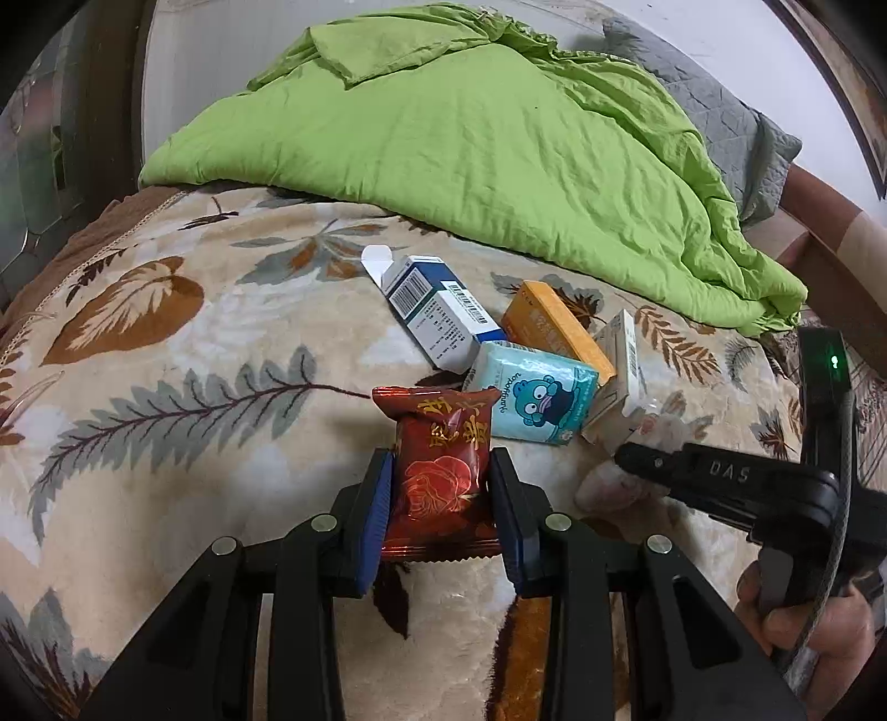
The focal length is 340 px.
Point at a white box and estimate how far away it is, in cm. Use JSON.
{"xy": [620, 371], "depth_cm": 20.6}
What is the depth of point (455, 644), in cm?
11.1
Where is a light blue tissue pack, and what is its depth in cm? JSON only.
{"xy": [533, 399], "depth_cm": 18.5}
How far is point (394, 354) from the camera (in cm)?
22.0
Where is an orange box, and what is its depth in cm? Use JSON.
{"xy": [554, 328], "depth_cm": 23.0}
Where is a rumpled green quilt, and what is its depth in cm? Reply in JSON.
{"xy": [471, 140], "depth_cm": 36.9}
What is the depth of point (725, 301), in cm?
45.3
